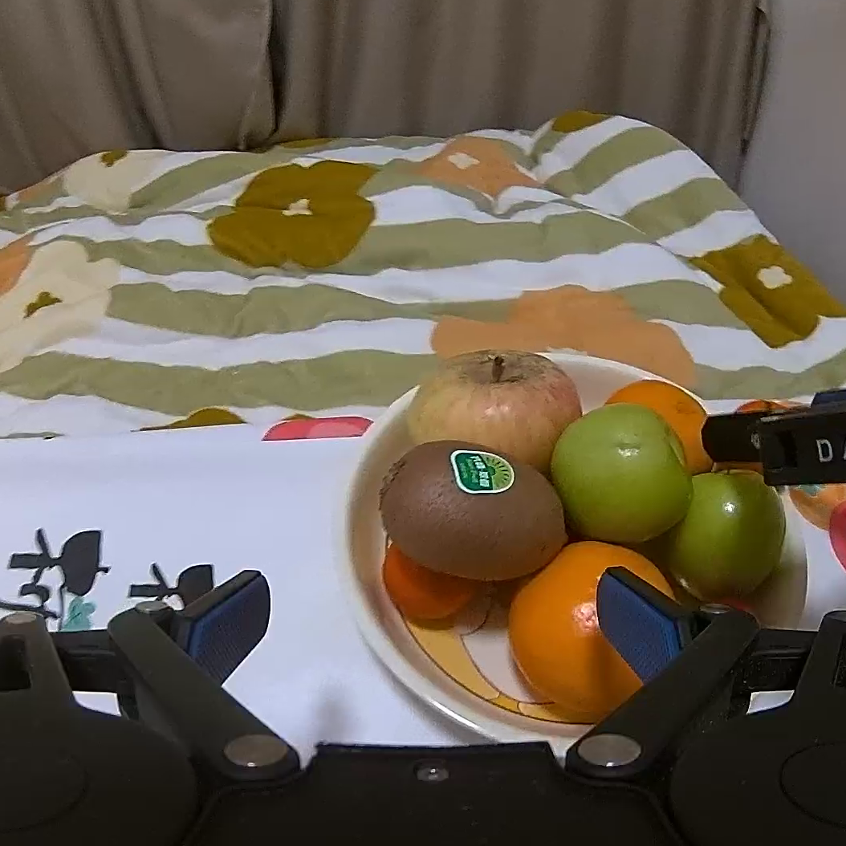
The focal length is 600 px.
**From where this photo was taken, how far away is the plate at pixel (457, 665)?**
About 0.217 m

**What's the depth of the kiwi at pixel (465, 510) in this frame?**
About 0.186 m

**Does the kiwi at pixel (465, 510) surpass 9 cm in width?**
No

